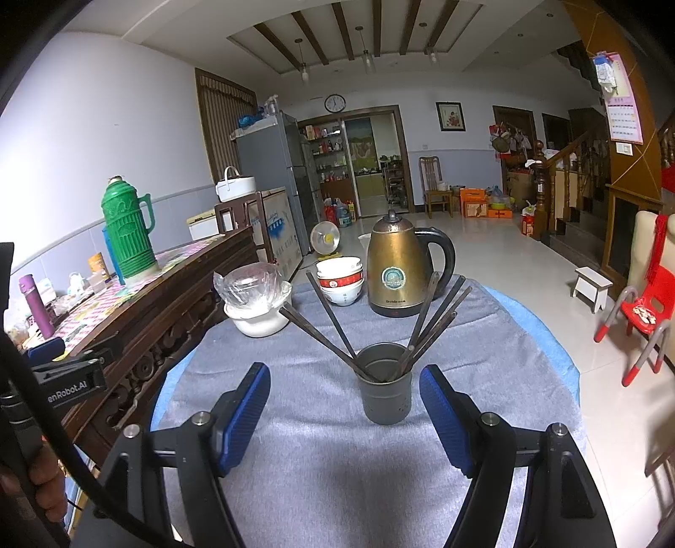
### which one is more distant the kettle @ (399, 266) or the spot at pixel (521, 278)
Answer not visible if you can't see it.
The spot at pixel (521, 278).

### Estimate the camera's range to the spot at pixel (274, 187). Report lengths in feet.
9.2 feet.

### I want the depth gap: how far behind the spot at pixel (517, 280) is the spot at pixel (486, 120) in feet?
5.4 feet.

